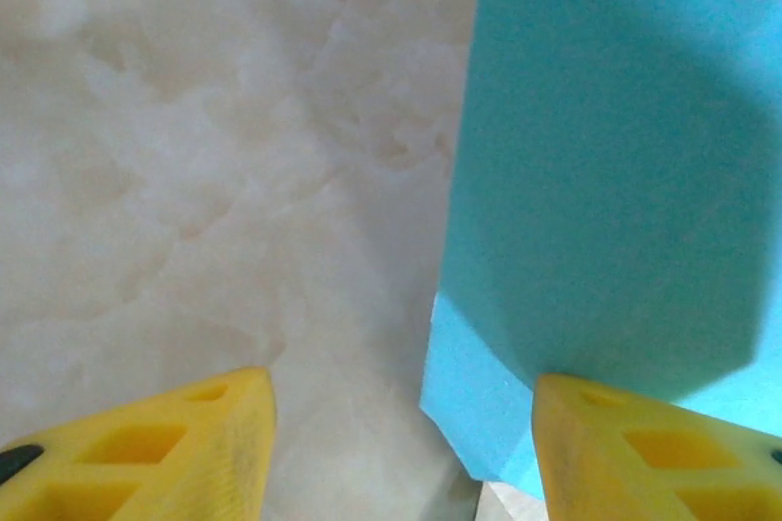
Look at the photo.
The end effector points straight at the teal box at pixel <641, 238> after shifting 0.030m right and 0.039m up.
